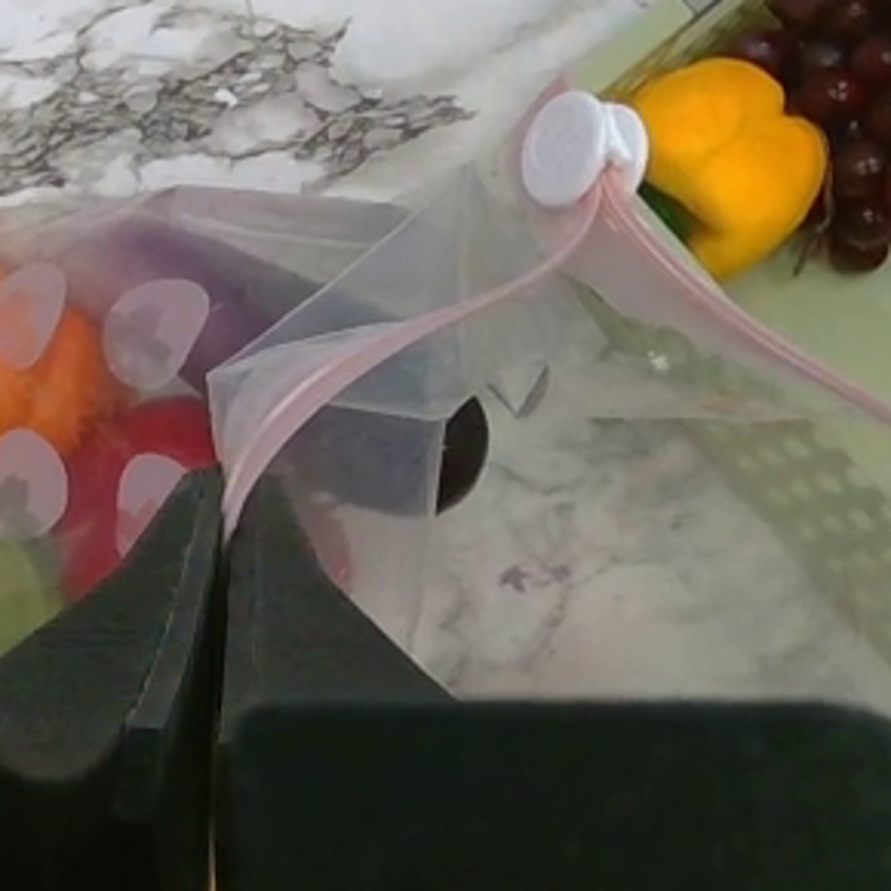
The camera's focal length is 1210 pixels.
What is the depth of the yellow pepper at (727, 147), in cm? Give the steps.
True size ≈ 6.5 cm
Opposite edges: (677, 70), (786, 238)
Size in the image = √((786 − 677)² + (238 − 70)²) = 200 px
Depth = focal length × true size / size in the image = 1210 × 6.5 / 200 = 39.3 cm
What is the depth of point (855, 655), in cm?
41.8
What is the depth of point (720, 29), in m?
0.424
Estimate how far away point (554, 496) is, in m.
0.415
